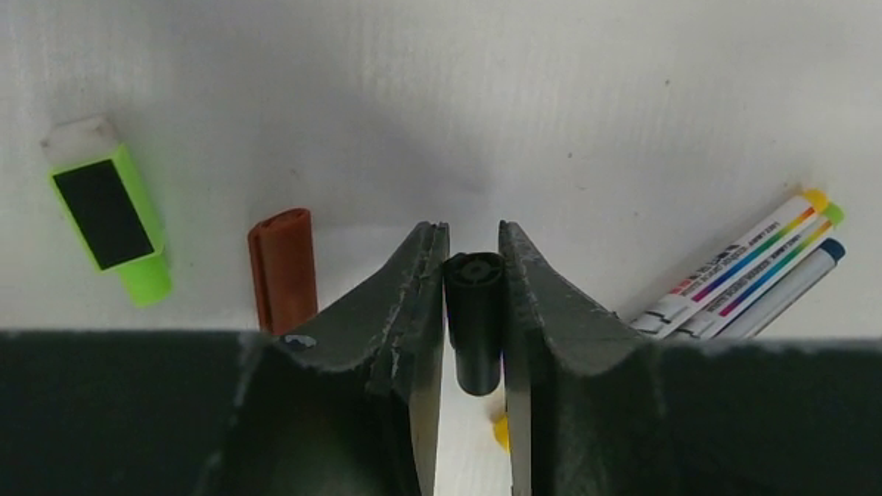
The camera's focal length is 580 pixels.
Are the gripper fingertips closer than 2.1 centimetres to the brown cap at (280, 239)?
no

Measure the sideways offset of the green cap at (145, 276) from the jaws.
7.1 centimetres left

